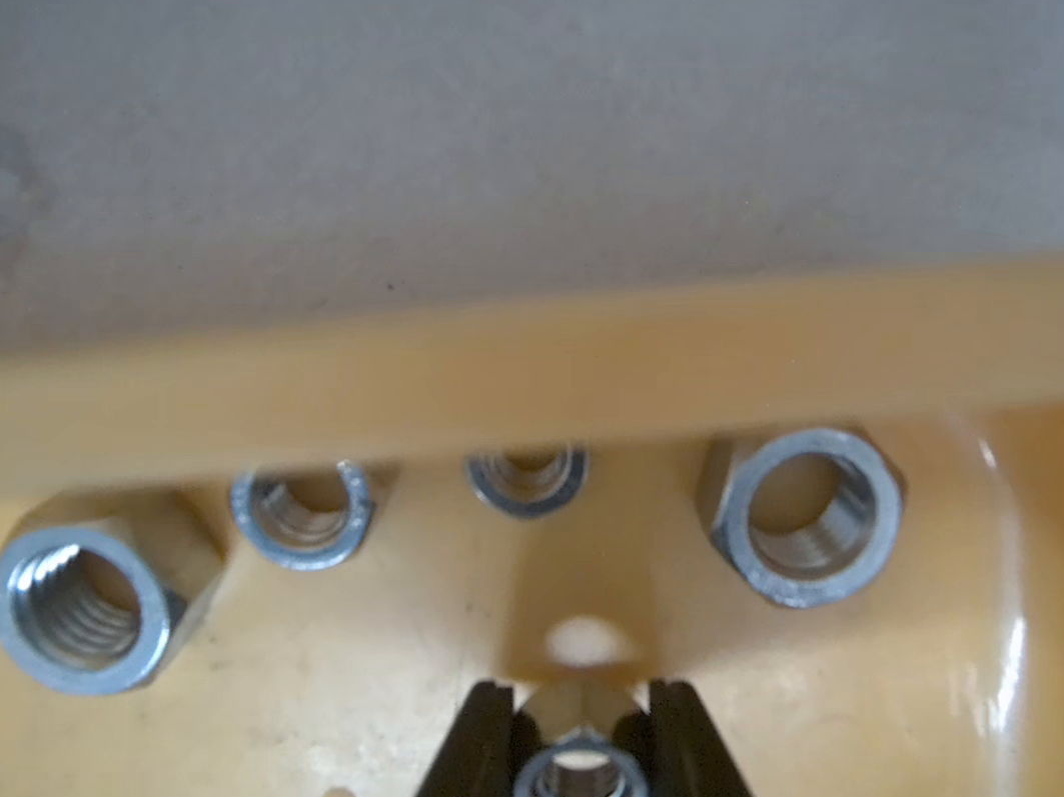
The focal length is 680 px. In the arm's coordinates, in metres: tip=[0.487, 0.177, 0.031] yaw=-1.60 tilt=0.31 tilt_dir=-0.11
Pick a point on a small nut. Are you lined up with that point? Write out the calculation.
Small nut: at (583, 791)
Going straight down, the gripper lands at: (585, 727)
Error right in the picture ~ -0.001 m
Error up in the picture ~ -0.005 m
Picture right, in the arm's axes = (cos(yaw), sin(yaw)) = (cos(-1.60), sin(-1.60)) = (-0.029, -1.000)
Picture up, in the arm's axes = (-sin(yaw), cos(yaw)) = (1.000, -0.029)
Move = error right * picture right + error up * picture up = -0.001 * (-0.029, -1.000) + (-0.005) * (1.000, -0.029) = (-0.005, 0.001) m
Goal = tip + move = (0.487, 0.177) + (-0.005, 0.001) = (0.482, 0.178) m
Distance to move = sqrt((-0.005)**2 + 0.001**2) = 0.005 m
Lined up (within 0.02 m)? 0.005 < 0.02, so yes
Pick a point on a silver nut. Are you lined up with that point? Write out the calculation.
Silver nut: at (809, 566)
Going straight down, the gripper lands at: (585, 727)
Error right in the picture ~ 0.030 m
Error up in the picture ~ 0.022 m
Picture right, in the arm's axes = (cos(yaw), sin(yaw)) = (cos(-1.60), sin(-1.60)) = (-0.029, -1.000)
Picture up, in the arm's axes = (-sin(yaw), cos(yaw)) = (1.000, -0.029)
Move = error right * picture right + error up * picture up = 0.030 * (-0.029, -1.000) + 0.022 * (1.000, -0.029) = (0.021, -0.031) m
Goal = tip + move = (0.487, 0.177) + (0.021, -0.031) = (0.508, 0.146) m
Distance to move = sqrt(0.021**2 + (-0.031)**2) = 0.037 m
Lined up (within 0.02 m)? 0.037 >= 0.02, so no
